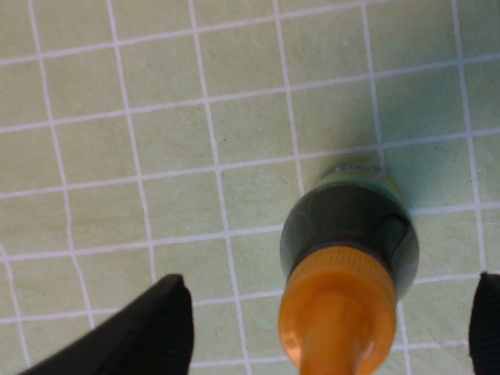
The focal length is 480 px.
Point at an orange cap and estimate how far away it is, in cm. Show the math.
Pixel: (338, 302)
Opposite edges: (280, 310), (395, 310)
Size in pixels = 395 - 280 = 115 px
True size ≈ 2.8 cm
Depth = focal length × true size / size in pixels = 480 × 2.8 / 115 = 11.7 cm
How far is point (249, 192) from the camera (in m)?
0.268
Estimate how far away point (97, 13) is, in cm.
26.5
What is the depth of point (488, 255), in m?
0.258
